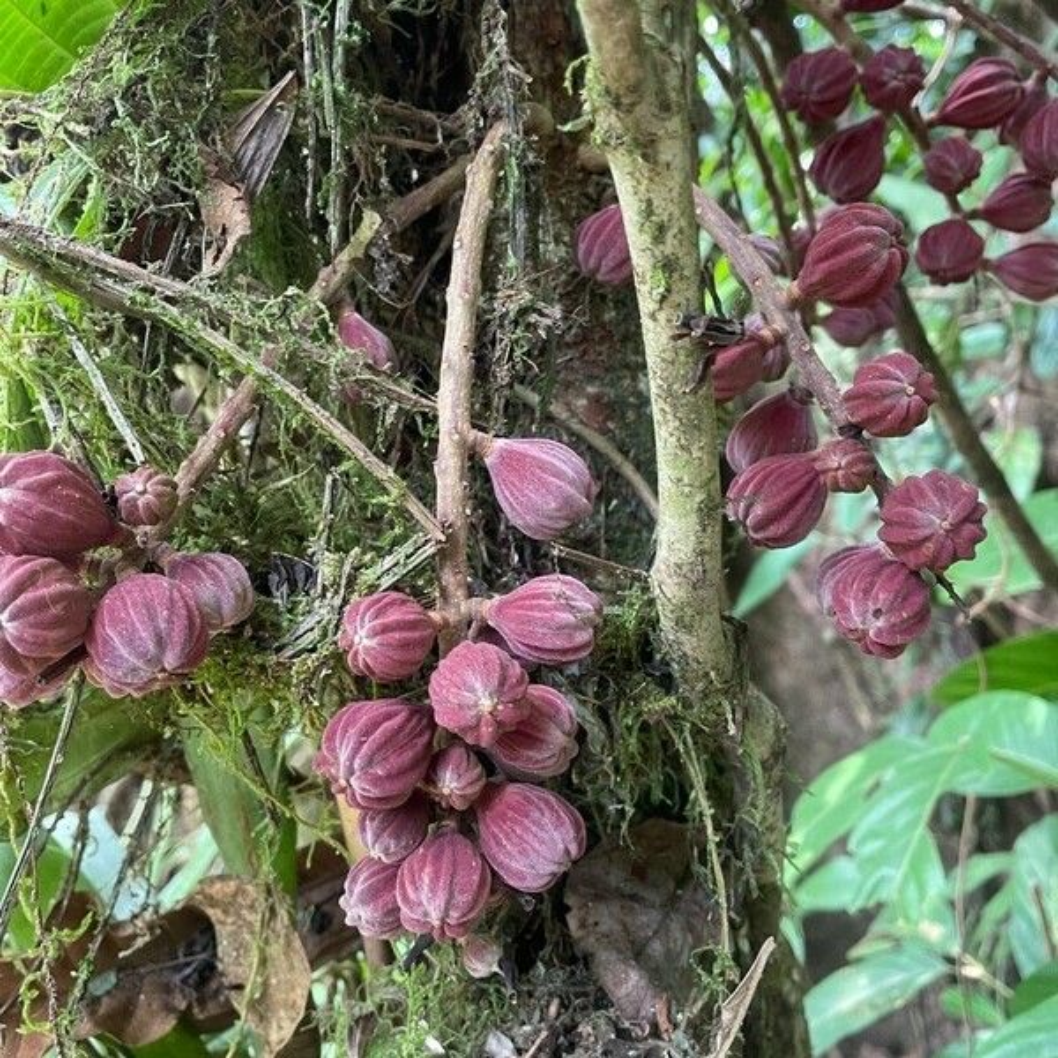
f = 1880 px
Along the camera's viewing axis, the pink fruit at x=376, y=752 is 43.9 centimeters out.
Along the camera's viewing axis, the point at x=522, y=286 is 50.4 centimeters out.
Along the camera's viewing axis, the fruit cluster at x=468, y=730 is 43.2 centimeters out.
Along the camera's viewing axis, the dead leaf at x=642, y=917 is 53.3 centimeters out.
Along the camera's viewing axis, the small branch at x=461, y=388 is 47.0 centimeters out.
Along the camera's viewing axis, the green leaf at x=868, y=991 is 106.7 centimeters out.
